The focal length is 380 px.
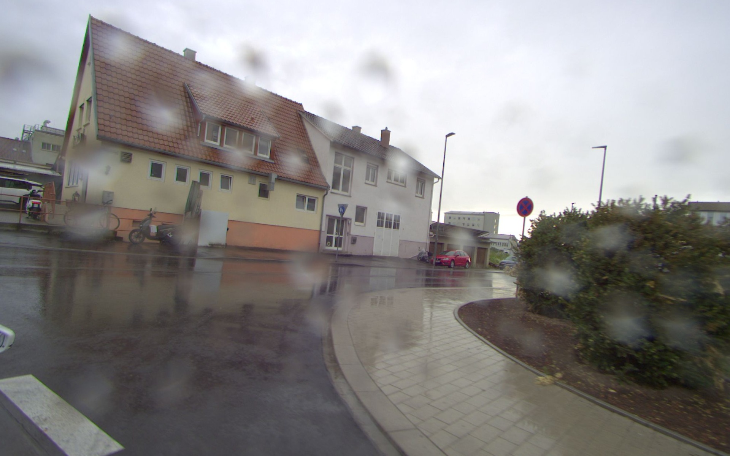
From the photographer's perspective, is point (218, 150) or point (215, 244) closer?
point (215, 244)

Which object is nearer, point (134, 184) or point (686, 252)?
point (686, 252)

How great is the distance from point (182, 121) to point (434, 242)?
22.1 m

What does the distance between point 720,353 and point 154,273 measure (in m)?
18.3

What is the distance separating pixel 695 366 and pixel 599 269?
135 centimetres

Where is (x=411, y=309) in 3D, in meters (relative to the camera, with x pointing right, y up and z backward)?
(1.02, -1.54, -8.44)

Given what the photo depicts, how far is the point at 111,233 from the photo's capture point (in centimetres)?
1433

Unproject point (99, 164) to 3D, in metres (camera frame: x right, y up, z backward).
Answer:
(-10.65, 2.82, -14.96)

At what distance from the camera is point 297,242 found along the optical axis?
2214 cm

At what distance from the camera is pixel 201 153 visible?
58.2ft

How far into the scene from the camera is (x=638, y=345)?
4.37 m

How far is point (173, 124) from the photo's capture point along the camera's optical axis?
57.8 feet

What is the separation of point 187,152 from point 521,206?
1435 cm

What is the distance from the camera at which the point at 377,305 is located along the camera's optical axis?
859 centimetres

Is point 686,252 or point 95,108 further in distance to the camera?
point 95,108

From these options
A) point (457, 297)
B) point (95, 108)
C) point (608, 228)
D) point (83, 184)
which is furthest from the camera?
point (83, 184)

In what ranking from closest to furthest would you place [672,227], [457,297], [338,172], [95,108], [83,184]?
[672,227], [457,297], [95,108], [83,184], [338,172]

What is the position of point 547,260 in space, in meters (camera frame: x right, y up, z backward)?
(4.18, -0.50, -8.70)

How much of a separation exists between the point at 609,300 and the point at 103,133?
17.4m

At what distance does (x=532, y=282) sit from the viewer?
899cm

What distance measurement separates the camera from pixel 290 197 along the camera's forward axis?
21.6 m

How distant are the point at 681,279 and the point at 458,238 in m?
31.9

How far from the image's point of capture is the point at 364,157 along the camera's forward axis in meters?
25.7
